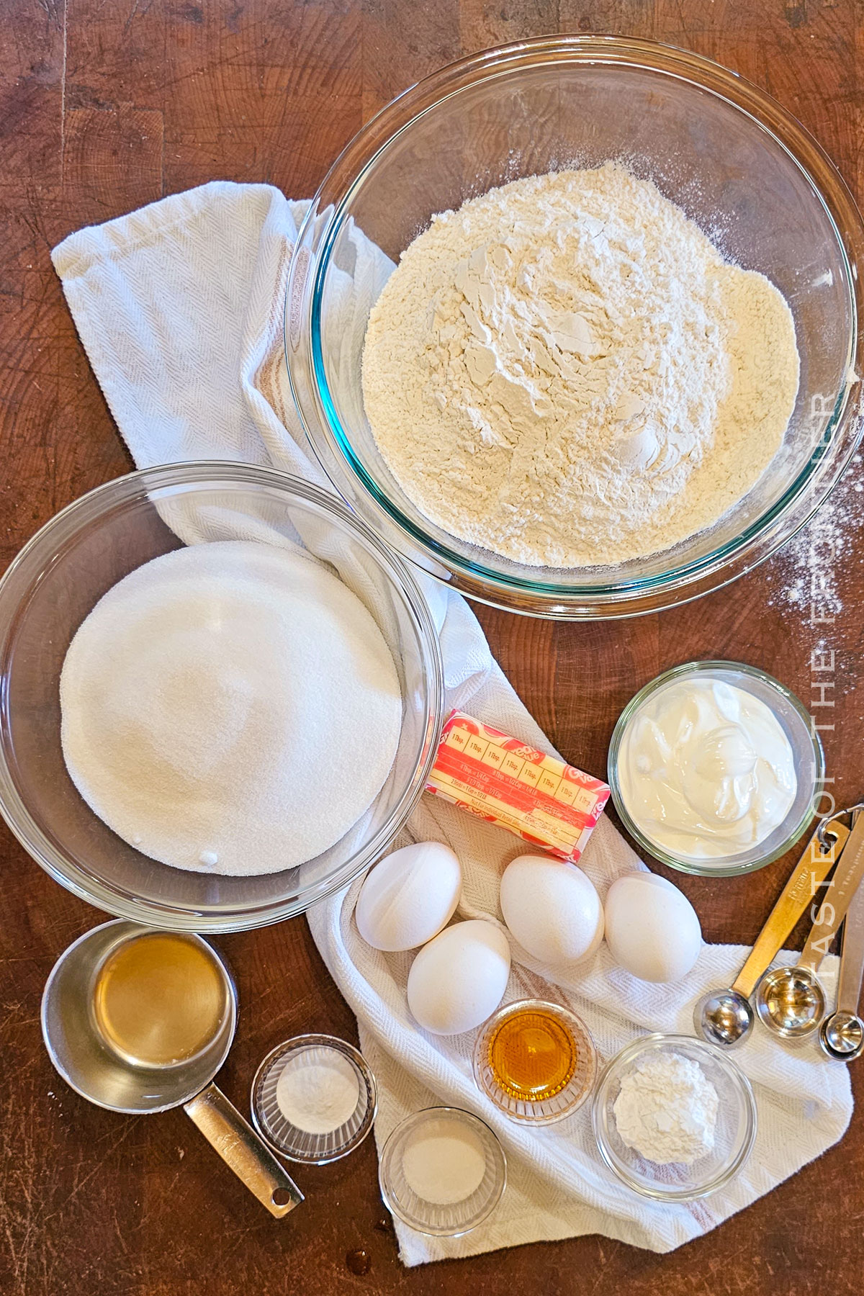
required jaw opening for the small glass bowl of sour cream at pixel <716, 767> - 10.9 cm
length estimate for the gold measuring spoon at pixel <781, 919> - 13.3 cm
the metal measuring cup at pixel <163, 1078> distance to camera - 57.8 cm
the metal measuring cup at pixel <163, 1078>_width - 8.8 cm
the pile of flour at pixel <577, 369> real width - 19.0 cm
